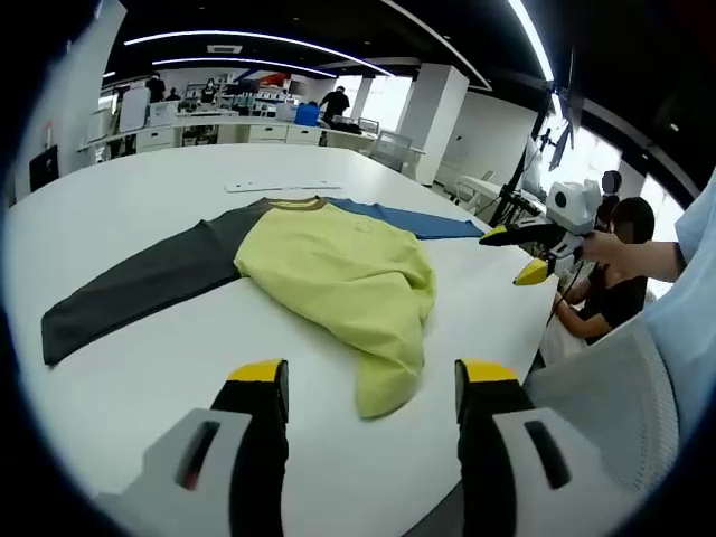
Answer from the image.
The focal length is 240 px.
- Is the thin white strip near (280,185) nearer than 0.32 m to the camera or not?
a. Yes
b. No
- b
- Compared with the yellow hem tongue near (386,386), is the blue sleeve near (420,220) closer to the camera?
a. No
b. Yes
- a
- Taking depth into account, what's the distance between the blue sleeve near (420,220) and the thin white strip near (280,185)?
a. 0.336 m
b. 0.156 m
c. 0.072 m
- a
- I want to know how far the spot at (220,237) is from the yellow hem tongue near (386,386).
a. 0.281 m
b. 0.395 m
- a
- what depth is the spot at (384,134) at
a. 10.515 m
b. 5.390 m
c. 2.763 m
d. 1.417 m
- c
